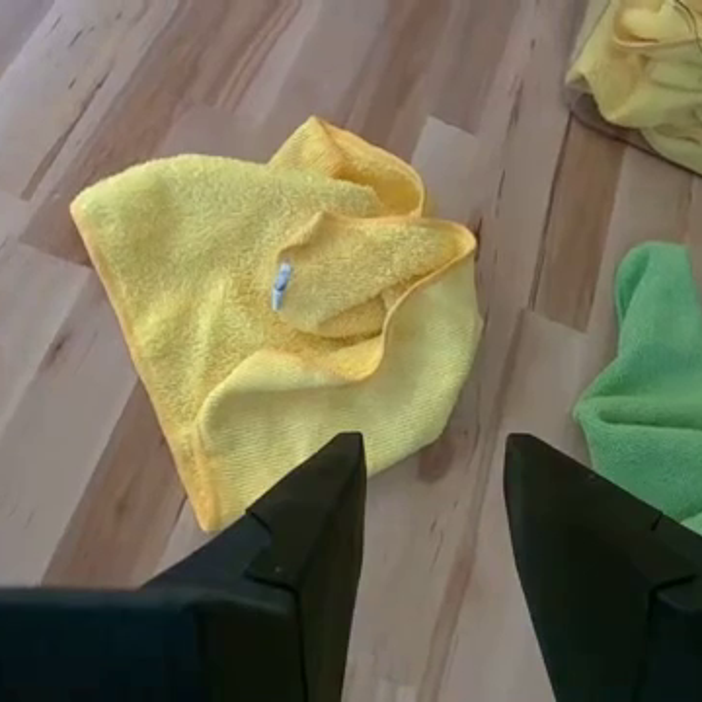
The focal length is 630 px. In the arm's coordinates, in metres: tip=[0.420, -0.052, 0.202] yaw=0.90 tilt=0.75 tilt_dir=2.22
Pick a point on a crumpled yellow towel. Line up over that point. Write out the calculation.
Crumpled yellow towel: pixel (283, 293)
Spot straight below the gripper: (309, 551)
Error right in the image ≈ -0.021 m
Error up in the image ≈ 0.118 m
Image right, in the arm's axes = (cos(yaw), sin(yaw)) = (cos(0.90), sin(0.90)) = (0.622, 0.783)
Image up, in the arm's axes = (-sin(yaw), cos(yaw)) = (-0.783, 0.622)
Move = error right × image right + error up × image up = -0.021 × (0.622, 0.783) + 0.118 × (-0.783, 0.622) = (-0.105, 0.057) m
New position = tip + move = (0.420, -0.052) + (-0.105, 0.057) = (0.315, 0.005) m
Length of the move = √((-0.105)² + 0.057²) = 0.119 m
Lined up before the move (within 0.02 m)? 0.119 ≥ 0.02, so no
